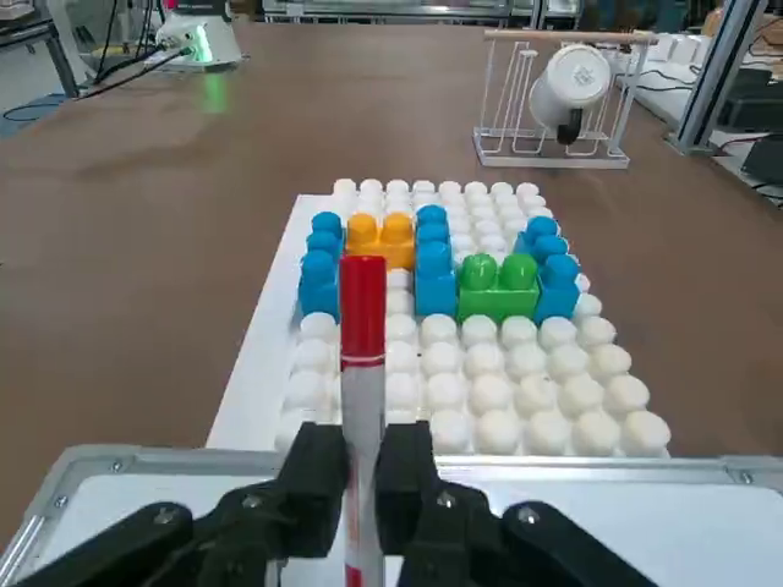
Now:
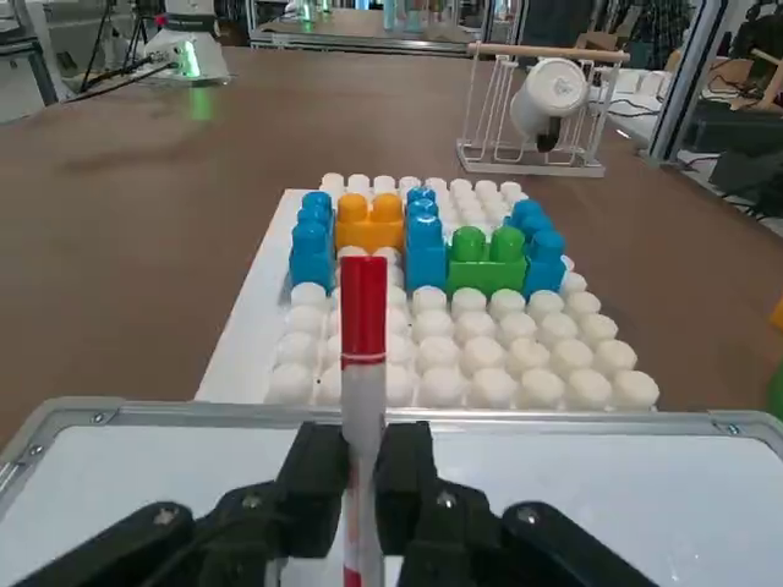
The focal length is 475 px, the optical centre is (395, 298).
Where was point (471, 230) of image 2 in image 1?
[482, 257]
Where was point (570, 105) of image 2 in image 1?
[592, 96]
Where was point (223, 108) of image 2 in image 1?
[237, 97]
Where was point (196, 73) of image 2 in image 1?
[209, 59]
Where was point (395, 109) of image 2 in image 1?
[412, 92]
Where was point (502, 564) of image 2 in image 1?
on the gripper
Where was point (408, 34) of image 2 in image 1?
[428, 0]
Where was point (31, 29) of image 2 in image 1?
[46, 11]
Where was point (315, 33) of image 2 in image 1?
[331, 2]
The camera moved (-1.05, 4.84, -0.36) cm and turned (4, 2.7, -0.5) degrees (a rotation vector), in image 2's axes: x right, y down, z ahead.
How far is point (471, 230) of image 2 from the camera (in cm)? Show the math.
In image 1: (482, 257)
Lens distortion: small
Without the rotation = (482, 257) rotated by (-4, -2.7, 0.5) degrees = (459, 291)
Disparity in y = 291 - 230 = 61 px
Pixels from centre = 291 - 298 = -7 px
Depth = (focal length * move down - pixels from centre * move ahead) / disparity = (475 * 4.84 - (-7) * (-0.36)) / 61 = (2299 - 2.52) / 61 = 2296.48 / 61 = 37.6 cm
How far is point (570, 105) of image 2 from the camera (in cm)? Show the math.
In image 1: (592, 96)
Lens distortion: small
Without the rotation = (592, 96) rotated by (-4, -2.7, 0.5) degrees = (563, 139)
Disparity in y = 139 - 105 = 34 px
Pixels from centre = 139 - 298 = -159 px
Depth = (focal length * move down - pixels from centre * move ahead) / disparity = (475 * 4.84 - (-159) * (-0.36)) / 34 = (2299 - 57.24) / 34 = 2241.76 / 34 = 65.9 cm
